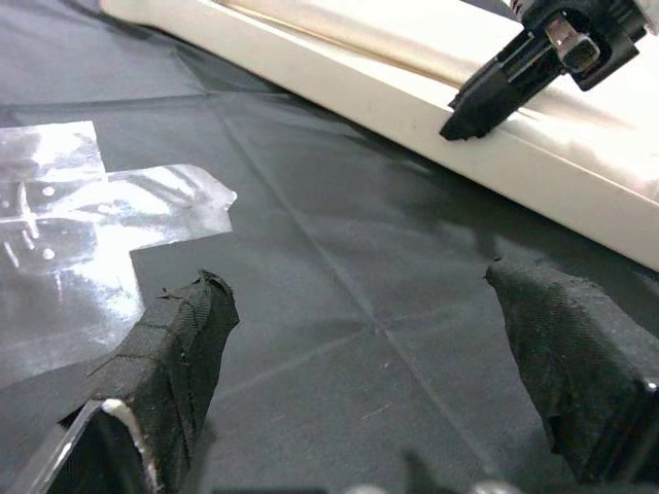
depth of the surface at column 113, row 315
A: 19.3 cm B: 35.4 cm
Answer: A
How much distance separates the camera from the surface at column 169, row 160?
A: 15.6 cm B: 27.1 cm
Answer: B
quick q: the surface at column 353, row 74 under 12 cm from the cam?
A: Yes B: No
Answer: B
